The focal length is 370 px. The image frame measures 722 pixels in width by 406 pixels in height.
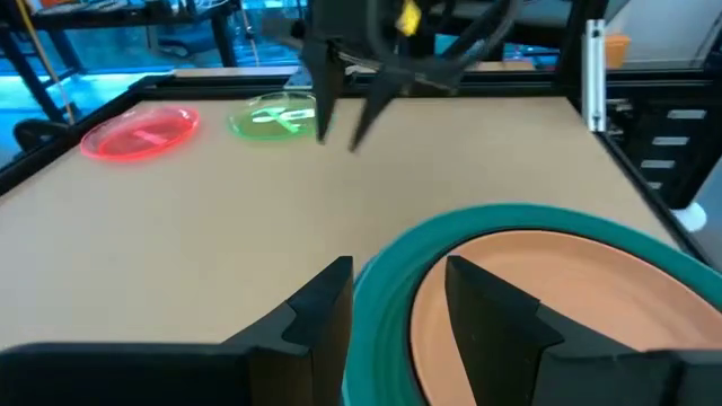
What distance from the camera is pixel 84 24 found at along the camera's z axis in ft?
5.778

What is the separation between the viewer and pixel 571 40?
513 millimetres

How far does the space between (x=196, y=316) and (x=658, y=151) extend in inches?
27.03

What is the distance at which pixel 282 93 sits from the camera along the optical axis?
599mm

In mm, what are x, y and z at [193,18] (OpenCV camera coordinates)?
(-824, -910, 1746)

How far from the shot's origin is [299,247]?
336 millimetres

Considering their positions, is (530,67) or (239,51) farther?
(239,51)

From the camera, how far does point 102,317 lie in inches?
11.31

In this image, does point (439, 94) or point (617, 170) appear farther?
point (439, 94)

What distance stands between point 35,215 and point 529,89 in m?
0.665

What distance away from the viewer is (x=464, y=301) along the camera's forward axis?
8.9cm

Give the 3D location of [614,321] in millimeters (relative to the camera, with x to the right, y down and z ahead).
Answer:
(160, 73, 231)

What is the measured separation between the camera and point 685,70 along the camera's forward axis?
1.813ft

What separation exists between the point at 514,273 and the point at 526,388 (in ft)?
0.697

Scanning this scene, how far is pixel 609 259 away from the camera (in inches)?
10.02

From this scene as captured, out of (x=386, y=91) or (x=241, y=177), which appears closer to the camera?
(x=386, y=91)

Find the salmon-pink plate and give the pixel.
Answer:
[587,316]

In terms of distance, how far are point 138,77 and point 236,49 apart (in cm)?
128.3
